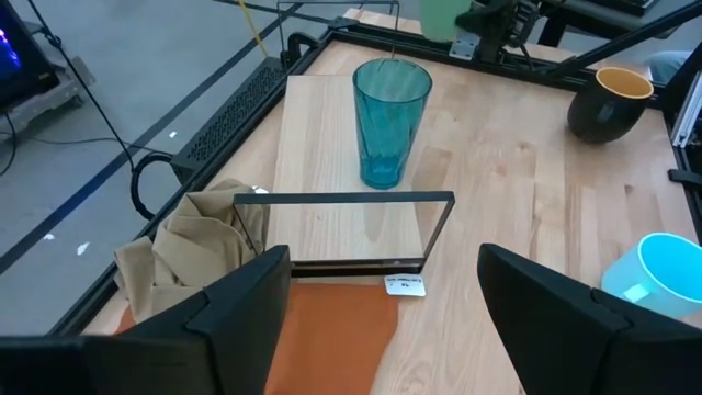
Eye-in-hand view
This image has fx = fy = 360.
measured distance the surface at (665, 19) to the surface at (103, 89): 267cm
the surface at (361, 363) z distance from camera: 39cm
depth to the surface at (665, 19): 62cm
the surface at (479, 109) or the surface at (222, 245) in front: the surface at (222, 245)
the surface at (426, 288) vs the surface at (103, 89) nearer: the surface at (426, 288)
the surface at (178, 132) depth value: 197cm
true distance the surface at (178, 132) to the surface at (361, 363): 194cm
